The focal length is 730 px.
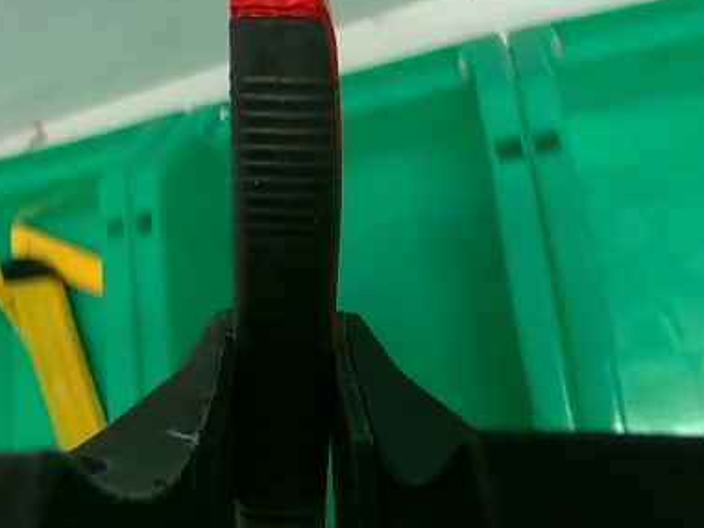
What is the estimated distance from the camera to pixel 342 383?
0.342 feet

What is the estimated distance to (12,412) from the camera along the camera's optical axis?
308 millimetres

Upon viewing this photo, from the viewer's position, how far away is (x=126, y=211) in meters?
0.224

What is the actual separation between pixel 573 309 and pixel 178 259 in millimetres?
119

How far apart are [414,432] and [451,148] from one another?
20.2 cm

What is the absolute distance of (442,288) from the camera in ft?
0.888

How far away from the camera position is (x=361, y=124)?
261mm

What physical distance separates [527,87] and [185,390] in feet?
0.452

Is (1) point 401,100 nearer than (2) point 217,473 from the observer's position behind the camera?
No

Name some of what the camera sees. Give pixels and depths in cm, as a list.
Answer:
- yellow knife (54, 340): 29.9 cm

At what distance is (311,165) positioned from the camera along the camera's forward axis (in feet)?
0.321

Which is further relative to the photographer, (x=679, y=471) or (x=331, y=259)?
(x=331, y=259)

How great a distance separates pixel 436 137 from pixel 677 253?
0.298 feet

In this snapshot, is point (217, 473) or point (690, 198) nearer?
point (217, 473)

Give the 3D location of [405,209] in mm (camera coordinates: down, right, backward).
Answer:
(-21, 20, -279)

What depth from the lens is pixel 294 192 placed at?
0.099 metres

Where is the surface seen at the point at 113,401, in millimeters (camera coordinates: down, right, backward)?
(41, -72, -217)

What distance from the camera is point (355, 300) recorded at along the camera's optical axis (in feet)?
0.914
